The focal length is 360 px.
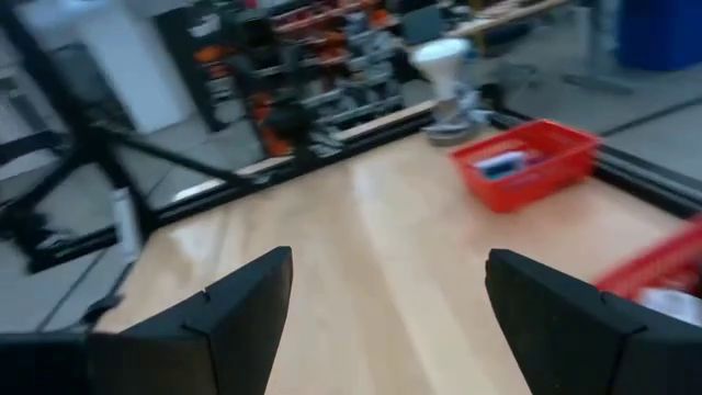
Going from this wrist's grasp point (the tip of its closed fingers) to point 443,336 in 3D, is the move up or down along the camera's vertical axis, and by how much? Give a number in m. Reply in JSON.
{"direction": "down", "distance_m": 0.107}

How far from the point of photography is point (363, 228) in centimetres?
52.0

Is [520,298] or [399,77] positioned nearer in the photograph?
[520,298]

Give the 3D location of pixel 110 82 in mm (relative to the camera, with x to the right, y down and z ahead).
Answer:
(-2664, -1302, 3878)

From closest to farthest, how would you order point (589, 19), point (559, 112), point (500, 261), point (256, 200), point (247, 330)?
point (247, 330) < point (500, 261) < point (256, 200) < point (559, 112) < point (589, 19)

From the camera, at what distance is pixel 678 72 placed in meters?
2.308

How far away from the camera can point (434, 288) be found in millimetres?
382

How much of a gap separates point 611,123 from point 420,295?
89.09 inches

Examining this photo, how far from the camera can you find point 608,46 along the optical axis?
8.840 ft

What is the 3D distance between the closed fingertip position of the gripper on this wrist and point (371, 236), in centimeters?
39.1

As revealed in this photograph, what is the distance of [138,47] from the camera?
3.817m

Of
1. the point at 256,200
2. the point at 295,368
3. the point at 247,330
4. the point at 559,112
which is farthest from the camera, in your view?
the point at 559,112

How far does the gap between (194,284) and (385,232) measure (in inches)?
11.74

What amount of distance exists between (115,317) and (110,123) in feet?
1.204

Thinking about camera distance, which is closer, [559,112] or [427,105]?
[427,105]

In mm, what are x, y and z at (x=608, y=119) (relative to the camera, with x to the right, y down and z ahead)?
(1529, -489, 2101)

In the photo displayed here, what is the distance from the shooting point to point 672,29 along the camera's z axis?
224.9 cm

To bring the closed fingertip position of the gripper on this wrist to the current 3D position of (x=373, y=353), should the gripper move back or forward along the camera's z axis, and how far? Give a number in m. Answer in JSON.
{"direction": "forward", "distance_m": 0.226}

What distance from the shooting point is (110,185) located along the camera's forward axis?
27.53 inches

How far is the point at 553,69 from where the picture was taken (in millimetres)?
3021

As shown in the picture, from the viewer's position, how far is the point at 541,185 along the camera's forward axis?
0.438 meters

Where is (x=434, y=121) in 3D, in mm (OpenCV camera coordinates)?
(178, -171, 763)

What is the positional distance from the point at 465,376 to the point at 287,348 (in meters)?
0.182

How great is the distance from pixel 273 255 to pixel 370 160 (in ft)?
2.063

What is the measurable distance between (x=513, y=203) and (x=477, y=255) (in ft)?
0.306

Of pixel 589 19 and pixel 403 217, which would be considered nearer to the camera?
pixel 403 217

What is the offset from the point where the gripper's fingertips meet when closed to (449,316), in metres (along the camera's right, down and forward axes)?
(0.084, 0.094, 0.235)
